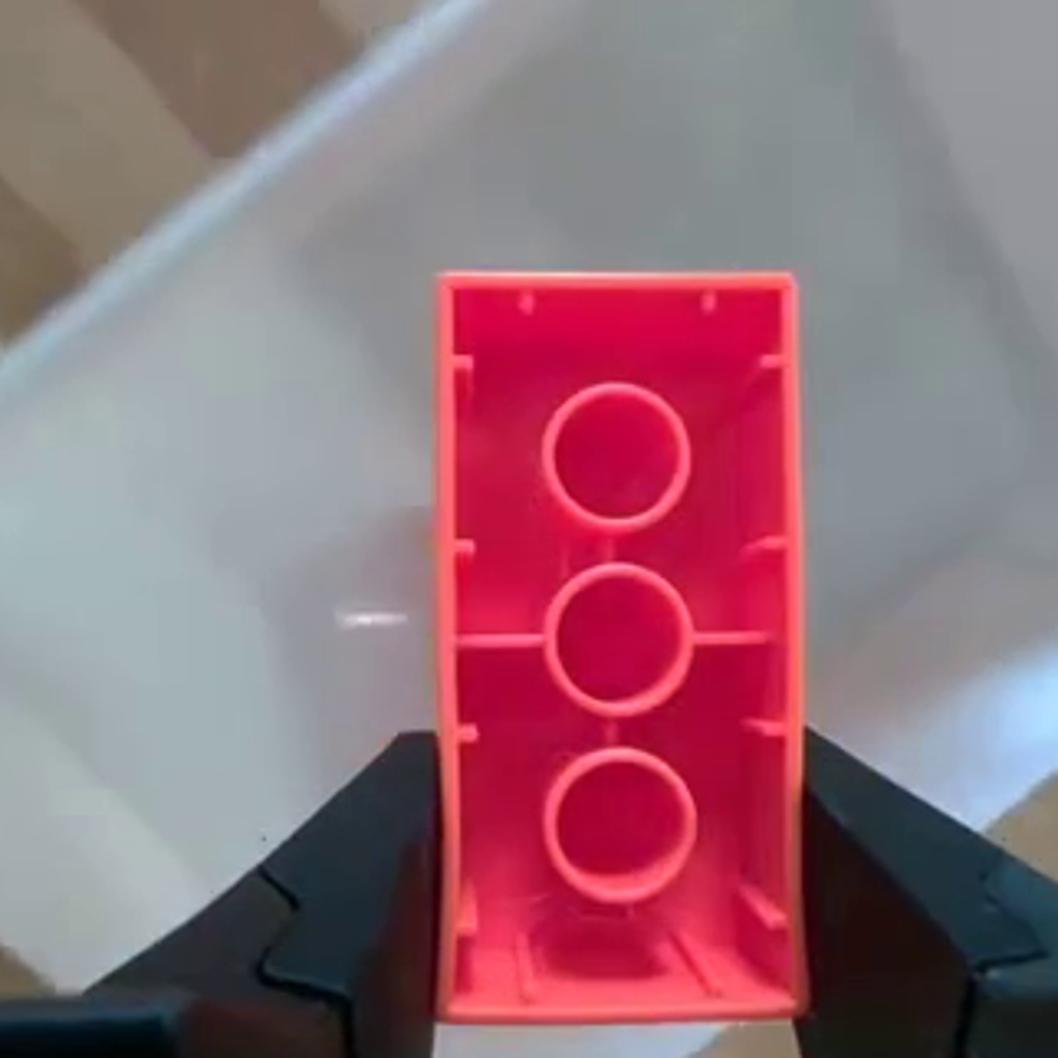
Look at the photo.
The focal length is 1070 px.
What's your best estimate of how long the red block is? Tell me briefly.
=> Along its longest axis, the red block measures 6.1 cm.
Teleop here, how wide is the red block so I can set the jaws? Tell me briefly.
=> The true width of the red block is 3.0 cm.
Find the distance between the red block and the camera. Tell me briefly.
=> The distance between the lens and the red block is 9.4 cm.
